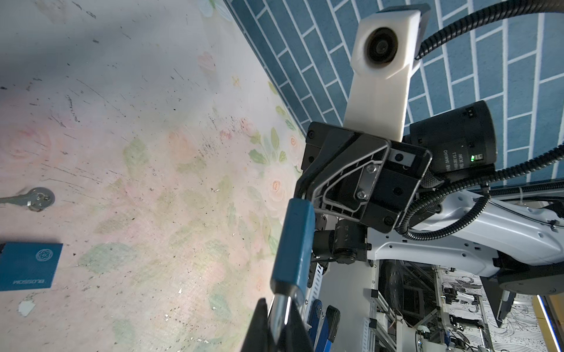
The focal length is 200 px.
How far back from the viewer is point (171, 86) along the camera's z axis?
308 mm

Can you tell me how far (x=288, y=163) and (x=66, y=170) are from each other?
0.40 meters

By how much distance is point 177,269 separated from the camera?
27.5cm

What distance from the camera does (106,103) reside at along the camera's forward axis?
243mm

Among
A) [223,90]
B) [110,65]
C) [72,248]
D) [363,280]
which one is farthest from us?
[363,280]

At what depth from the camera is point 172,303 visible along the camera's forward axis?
0.867 ft

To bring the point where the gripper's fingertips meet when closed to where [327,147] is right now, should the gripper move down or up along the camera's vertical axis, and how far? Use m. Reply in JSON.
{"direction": "up", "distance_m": 0.080}

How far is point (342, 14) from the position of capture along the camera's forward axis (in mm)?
422

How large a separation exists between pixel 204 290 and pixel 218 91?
326 millimetres

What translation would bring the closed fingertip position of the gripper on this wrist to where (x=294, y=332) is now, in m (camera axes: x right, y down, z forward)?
(0.008, -0.004, -0.024)

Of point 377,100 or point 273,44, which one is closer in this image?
point 377,100

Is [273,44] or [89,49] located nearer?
[89,49]

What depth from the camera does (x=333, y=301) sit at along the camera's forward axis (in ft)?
1.86

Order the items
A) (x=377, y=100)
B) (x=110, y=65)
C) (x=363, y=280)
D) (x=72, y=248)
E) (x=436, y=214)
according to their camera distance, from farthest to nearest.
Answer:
(x=363, y=280)
(x=110, y=65)
(x=436, y=214)
(x=72, y=248)
(x=377, y=100)

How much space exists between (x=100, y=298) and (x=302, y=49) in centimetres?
58.4

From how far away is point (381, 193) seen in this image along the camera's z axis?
5.63 inches

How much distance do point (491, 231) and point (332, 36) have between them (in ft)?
1.49

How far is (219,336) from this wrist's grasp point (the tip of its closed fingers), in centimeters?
27.6

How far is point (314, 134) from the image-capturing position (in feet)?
0.54

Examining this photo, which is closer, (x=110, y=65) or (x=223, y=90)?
(x=110, y=65)

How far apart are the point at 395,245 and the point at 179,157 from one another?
15.92 inches

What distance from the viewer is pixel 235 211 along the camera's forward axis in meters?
0.36

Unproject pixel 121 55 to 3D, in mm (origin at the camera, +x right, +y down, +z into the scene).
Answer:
(-203, -170, 263)

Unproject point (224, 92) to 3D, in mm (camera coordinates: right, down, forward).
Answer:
(-97, -182, 385)

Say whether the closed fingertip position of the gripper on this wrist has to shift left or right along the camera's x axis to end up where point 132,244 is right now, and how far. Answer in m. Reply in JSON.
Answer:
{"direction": "left", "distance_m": 0.172}

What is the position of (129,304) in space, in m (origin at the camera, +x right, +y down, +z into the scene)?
(-0.169, 0.122, 0.230)

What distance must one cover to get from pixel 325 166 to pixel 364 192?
0.106 feet
